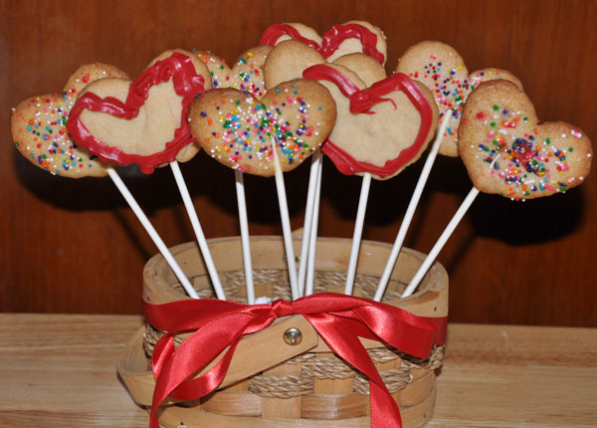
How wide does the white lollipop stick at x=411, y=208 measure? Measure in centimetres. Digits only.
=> 0.4
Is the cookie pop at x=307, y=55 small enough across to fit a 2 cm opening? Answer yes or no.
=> No
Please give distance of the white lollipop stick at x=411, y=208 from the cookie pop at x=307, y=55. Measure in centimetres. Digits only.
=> 9.2
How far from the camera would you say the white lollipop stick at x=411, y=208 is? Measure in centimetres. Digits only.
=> 54.7
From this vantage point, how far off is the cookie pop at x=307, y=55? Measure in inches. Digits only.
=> 20.6
